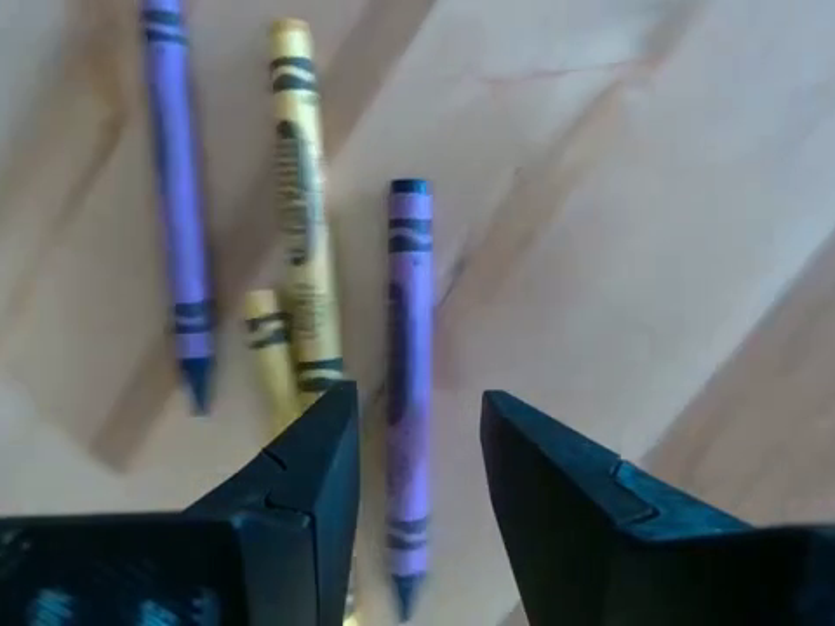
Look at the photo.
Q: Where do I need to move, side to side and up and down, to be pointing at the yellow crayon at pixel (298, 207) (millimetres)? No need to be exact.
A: 28 mm to the left, 35 mm up
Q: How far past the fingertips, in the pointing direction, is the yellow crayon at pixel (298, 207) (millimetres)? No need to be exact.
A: about 21 mm
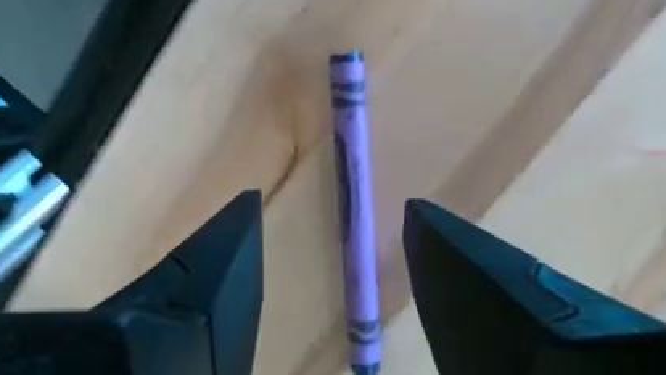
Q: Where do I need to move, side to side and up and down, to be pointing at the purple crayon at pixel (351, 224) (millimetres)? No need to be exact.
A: 3 mm to the right, 15 mm down
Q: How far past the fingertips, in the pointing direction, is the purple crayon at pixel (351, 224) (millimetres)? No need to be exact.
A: about 21 mm
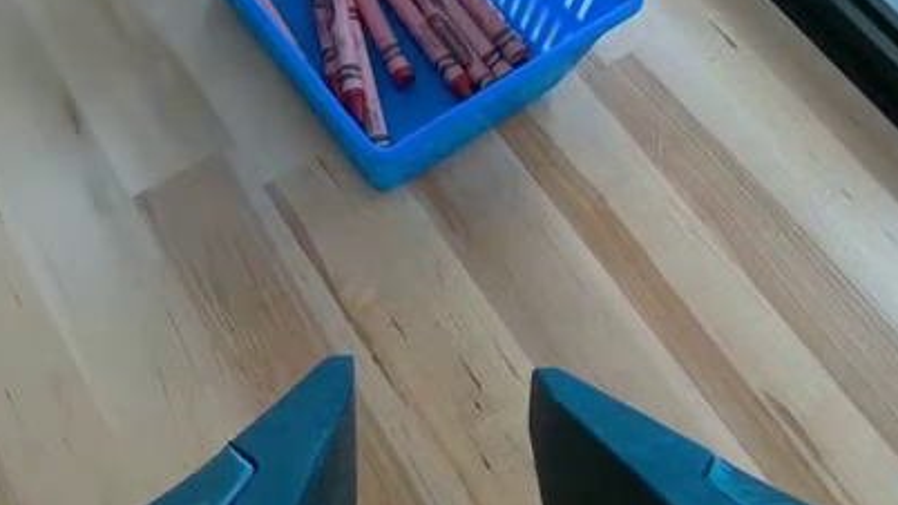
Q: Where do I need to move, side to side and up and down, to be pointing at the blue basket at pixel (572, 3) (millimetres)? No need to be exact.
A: 55 mm to the right, 53 mm up
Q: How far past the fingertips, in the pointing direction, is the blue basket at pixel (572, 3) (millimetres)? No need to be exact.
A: about 191 mm
